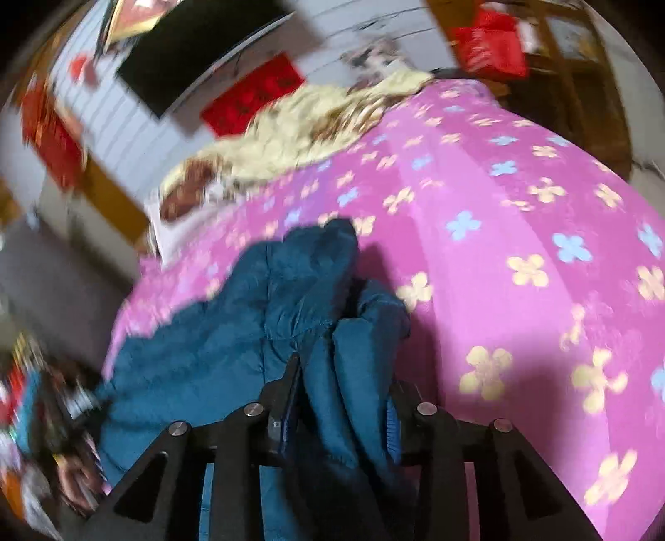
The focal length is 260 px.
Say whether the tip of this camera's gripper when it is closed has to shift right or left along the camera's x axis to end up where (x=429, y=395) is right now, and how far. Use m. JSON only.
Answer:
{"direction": "right", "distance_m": 0.065}

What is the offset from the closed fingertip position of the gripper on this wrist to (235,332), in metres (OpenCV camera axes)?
(-0.091, -0.004, 0.089)

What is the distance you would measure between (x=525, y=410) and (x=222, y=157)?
1076 mm

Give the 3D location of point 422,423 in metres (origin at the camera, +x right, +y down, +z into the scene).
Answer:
(0.028, 0.040, 0.071)

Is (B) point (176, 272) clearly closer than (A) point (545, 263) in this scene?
No

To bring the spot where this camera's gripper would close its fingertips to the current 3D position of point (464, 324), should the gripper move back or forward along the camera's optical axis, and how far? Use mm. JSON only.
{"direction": "forward", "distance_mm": 48}

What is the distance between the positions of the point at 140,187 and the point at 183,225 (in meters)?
0.723

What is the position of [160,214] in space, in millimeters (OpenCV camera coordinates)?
(-630, -296, 739)

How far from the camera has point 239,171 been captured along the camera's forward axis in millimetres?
741

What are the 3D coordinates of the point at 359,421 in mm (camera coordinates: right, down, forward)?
(10, 48, 90)

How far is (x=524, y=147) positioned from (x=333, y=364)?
0.393 meters

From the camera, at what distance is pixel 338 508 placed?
74 millimetres

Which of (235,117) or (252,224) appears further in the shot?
(235,117)

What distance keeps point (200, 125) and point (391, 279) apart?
1229 mm

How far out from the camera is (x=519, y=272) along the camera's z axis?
172 mm

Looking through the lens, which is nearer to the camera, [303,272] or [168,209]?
[303,272]

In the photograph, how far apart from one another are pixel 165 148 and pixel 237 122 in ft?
1.384

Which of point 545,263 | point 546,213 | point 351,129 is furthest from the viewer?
point 351,129

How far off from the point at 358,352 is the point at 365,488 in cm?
5.8

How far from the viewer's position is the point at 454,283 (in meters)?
0.202

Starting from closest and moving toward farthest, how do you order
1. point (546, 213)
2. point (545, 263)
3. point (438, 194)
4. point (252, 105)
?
point (545, 263) < point (546, 213) < point (438, 194) < point (252, 105)

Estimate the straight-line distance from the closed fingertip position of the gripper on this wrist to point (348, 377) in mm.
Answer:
28

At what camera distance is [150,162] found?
968 mm

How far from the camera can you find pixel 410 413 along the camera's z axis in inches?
3.07

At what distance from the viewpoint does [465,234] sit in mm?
225

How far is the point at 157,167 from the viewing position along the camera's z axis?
99.7cm

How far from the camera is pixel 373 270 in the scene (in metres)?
0.260
